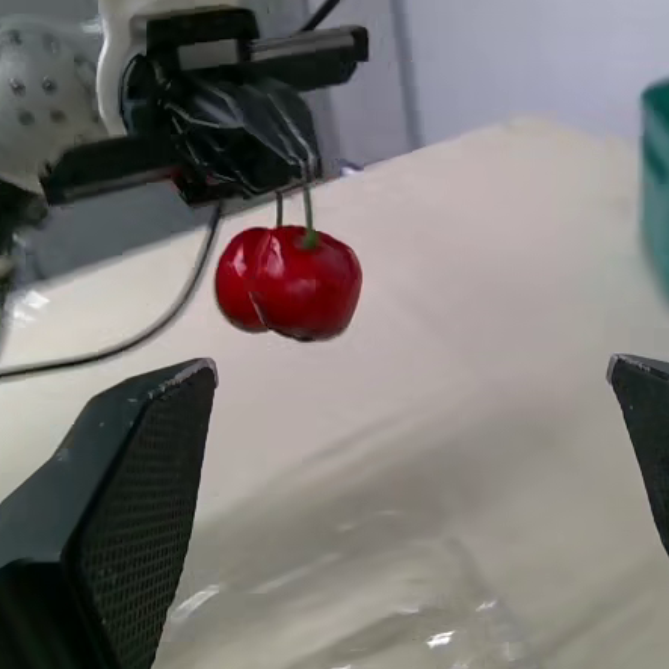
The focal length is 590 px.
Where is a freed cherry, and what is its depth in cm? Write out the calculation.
Position in the image: (305, 278)
Edge pixels: (251, 269), (359, 299)
Apparent span = √((359 − 251)² + (299 − 269)²) = 112 px
Physical span ≈ 3.2 cm
Depth = focal length × physical span ÷ apparent span = 590 × 3.2 ÷ 112 = 16.9 cm
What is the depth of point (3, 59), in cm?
21.6
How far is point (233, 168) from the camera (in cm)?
18.4
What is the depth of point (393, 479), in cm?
38.4
